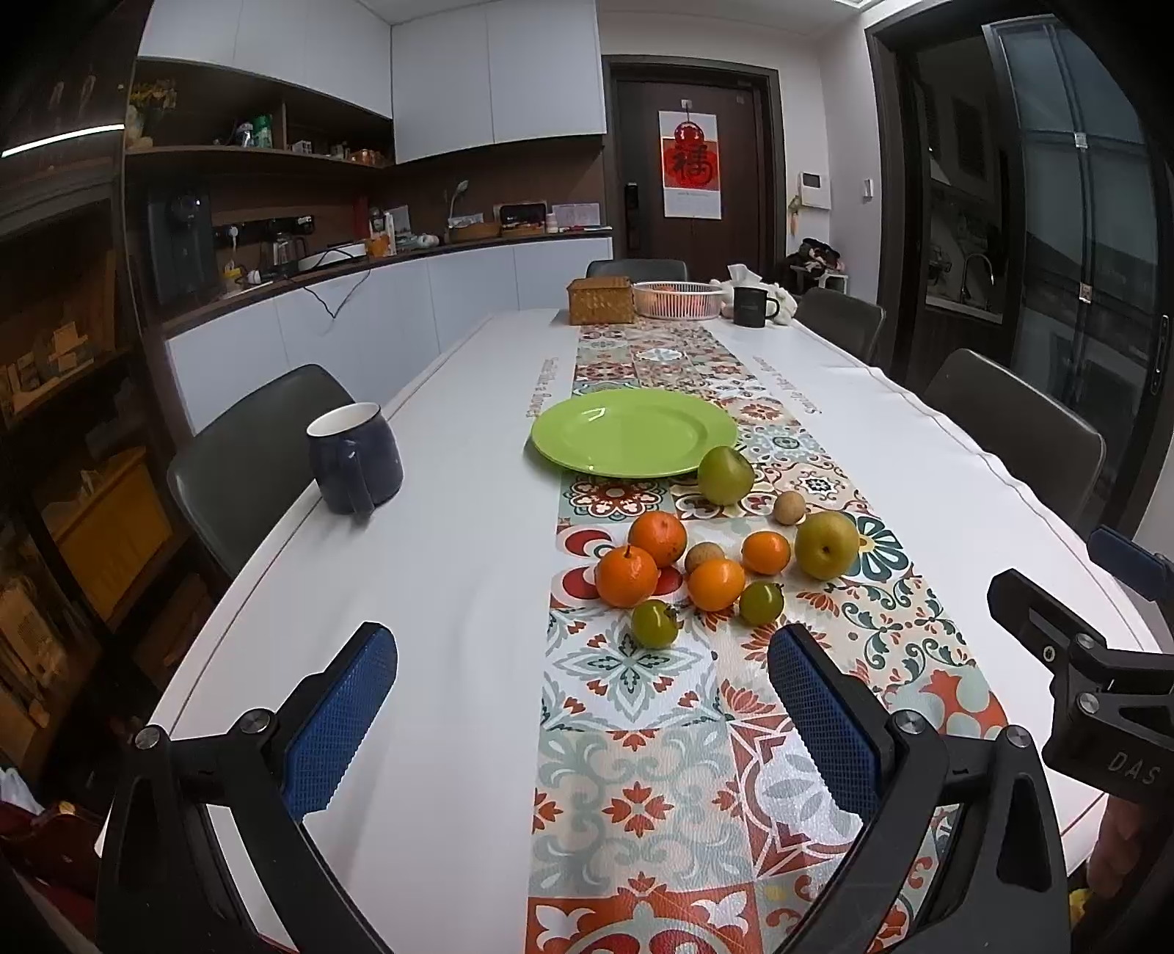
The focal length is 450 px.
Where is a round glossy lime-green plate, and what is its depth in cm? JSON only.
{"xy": [625, 432], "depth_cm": 49.2}
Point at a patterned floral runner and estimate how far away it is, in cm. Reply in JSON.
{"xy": [687, 820], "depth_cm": 16.6}
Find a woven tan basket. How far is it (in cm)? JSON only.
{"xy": [601, 299], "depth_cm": 100.1}
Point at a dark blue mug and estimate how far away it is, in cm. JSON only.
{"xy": [356, 465], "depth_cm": 35.1}
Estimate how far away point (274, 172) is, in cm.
109.3
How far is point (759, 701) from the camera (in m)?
0.22
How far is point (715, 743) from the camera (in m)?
0.20
